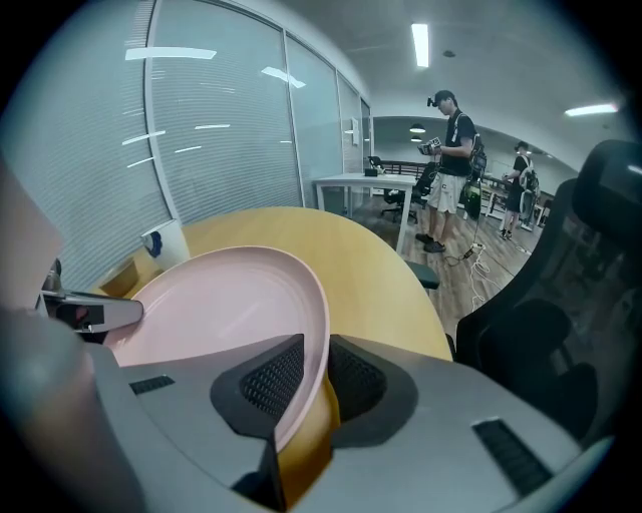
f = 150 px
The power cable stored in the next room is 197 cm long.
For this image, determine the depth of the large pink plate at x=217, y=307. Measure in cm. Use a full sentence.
The camera depth at the large pink plate at x=217, y=307 is 15.0cm.
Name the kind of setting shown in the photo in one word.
Office
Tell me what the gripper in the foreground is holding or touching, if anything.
It is at the rim of a pink plate.
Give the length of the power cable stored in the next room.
197 cm
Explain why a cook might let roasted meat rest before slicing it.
Resting helps the meat keep more of its juices when it is cut.
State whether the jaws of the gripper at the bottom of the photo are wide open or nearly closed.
The gripper's jaws are nearly closed.
